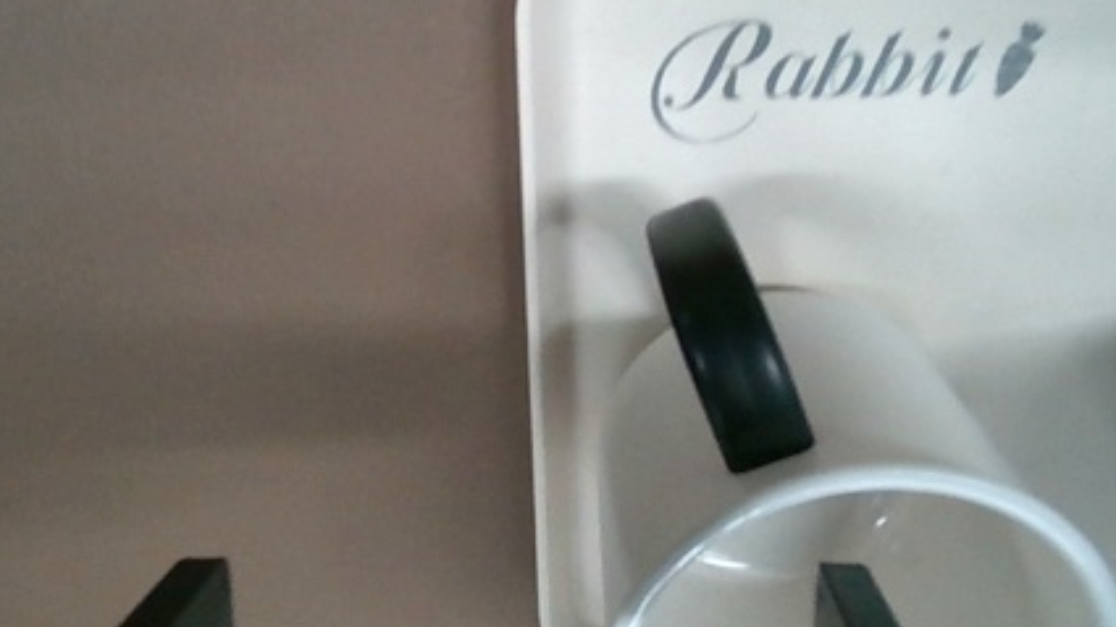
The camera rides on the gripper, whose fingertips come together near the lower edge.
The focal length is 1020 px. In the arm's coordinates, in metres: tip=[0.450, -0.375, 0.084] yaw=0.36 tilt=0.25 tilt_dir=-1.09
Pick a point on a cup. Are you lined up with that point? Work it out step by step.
Cup: at (789, 465)
Spot straight below the gripper: (531, 388)
Error right in the image ≈ 0.046 m
Error up in the image ≈ 0.019 m (as if seen from straight overhead; perspective puts the point's pixel below the landing spot)
Image right, in the arm's axes = (cos(yaw), sin(yaw)) = (cos(0.36), sin(0.36)) = (0.936, 0.352)
Image up, in the arm's axes = (-sin(yaw), cos(yaw)) = (-0.352, 0.936)
Move = error right × image right + error up × image up = 0.046 × (0.936, 0.352) + 0.019 × (-0.352, 0.936) = (0.036, 0.034) m
Goal = tip + move = (0.450, -0.375) + (0.036, 0.034) = (0.486, -0.341) m
Length of the move = √(0.036² + 0.034²) = 0.050 m
Lined up (within 0.02 m)? 0.050 ≥ 0.02, so no
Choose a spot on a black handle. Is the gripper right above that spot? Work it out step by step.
Black handle: at (728, 337)
Spot straight below the gripper: (531, 388)
Error right in the image ≈ 0.035 m
Error up in the image ≈ 0.040 m
Image right, in the arm's axes = (cos(yaw), sin(yaw)) = (cos(0.36), sin(0.36)) = (0.936, 0.352)
Image up, in the arm's axes = (-sin(yaw), cos(yaw)) = (-0.352, 0.936)
Move = error right × image right + error up × image up = 0.035 × (0.936, 0.352) + 0.040 × (-0.352, 0.936) = (0.019, 0.050) m
Goal = tip + move = (0.450, -0.375) + (0.019, 0.050) = (0.469, -0.325) m
Length of the move = √(0.019² + 0.050²) = 0.053 m
Lined up (within 0.02 m)? 0.053 ≥ 0.02, so no
